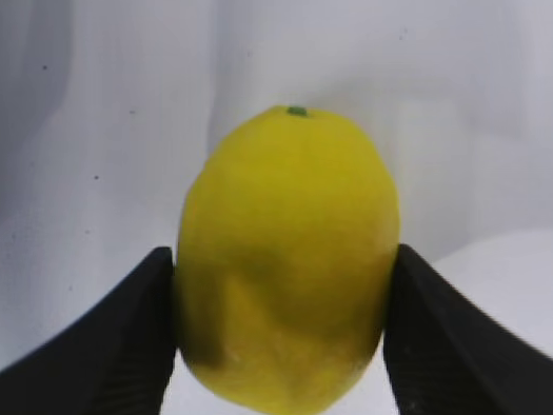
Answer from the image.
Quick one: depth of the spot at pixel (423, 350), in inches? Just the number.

4

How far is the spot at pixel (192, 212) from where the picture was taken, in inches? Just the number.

4

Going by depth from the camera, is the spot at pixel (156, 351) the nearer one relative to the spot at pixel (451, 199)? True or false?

True

